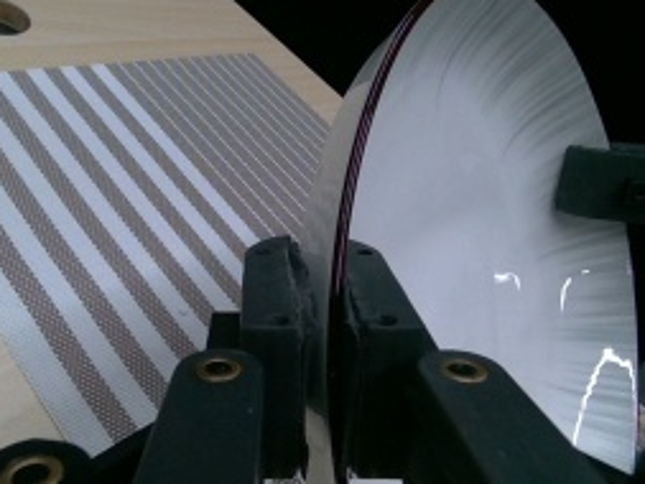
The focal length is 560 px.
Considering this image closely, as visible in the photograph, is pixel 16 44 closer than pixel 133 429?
No

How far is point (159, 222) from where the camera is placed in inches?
11.55

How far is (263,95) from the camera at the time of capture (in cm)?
44.2

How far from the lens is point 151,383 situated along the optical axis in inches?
9.00

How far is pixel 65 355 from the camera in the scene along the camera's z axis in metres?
0.22

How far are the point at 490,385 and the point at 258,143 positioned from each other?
33.9 centimetres

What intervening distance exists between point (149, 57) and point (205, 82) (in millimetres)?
45

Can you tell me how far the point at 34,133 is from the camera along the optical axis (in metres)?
0.29

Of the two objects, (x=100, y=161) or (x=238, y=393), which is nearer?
(x=238, y=393)

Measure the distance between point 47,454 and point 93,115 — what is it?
31.1 centimetres

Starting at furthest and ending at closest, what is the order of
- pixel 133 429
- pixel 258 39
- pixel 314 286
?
pixel 258 39
pixel 133 429
pixel 314 286

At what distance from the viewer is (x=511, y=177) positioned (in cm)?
19.9

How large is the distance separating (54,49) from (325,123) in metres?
0.21

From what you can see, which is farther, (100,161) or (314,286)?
(100,161)

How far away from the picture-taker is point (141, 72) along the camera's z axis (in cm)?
38.5

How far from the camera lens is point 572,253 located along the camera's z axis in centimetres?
21.2

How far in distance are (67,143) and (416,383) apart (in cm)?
28.7

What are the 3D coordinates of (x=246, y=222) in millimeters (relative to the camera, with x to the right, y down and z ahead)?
(-46, -11, 327)

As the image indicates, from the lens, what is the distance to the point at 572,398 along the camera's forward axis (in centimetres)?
20.8

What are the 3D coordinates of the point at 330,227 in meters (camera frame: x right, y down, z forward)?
(0.001, -0.002, 0.091)

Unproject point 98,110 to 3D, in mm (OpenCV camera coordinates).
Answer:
(-140, -82, 333)

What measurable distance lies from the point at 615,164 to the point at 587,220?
0.98 inches

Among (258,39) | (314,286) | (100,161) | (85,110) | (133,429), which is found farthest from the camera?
(258,39)
